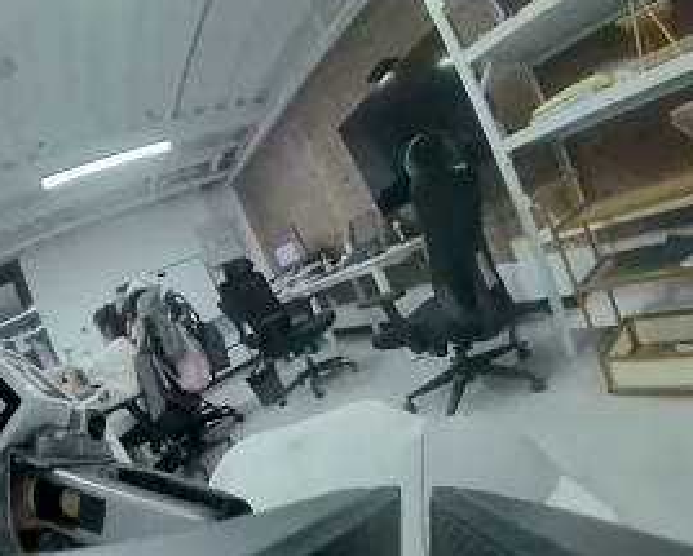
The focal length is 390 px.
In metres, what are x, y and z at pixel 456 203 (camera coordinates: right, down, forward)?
(0.412, -0.290, 1.429)

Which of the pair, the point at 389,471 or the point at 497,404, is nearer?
the point at 389,471

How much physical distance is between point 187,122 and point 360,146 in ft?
7.619

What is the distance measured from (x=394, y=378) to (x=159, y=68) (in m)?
3.009

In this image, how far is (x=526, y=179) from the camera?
6.859 ft

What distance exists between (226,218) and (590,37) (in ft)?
15.694

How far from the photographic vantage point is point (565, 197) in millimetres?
1916

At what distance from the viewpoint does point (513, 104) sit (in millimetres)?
1947

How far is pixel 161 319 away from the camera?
219.0 centimetres

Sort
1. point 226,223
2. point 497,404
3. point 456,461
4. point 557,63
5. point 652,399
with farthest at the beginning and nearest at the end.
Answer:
point 226,223, point 557,63, point 497,404, point 652,399, point 456,461

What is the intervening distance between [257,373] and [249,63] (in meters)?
2.789

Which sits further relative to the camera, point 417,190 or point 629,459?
point 417,190

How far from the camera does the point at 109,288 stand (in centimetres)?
461.2

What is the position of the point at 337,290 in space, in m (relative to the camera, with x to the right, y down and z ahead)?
(-0.104, 0.142, 4.343)

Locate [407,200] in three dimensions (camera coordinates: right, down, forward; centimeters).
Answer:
(38.6, -50.7, 248.5)

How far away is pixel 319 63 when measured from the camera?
10.545ft

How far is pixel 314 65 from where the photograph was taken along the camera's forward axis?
3.209 m

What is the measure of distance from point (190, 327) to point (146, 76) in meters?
2.061

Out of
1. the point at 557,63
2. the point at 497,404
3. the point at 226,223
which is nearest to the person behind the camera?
the point at 497,404

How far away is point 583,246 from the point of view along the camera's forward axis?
1926 millimetres

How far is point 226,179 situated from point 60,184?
217.1 centimetres

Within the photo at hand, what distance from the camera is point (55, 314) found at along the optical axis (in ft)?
14.053

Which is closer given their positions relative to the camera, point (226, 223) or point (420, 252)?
point (420, 252)
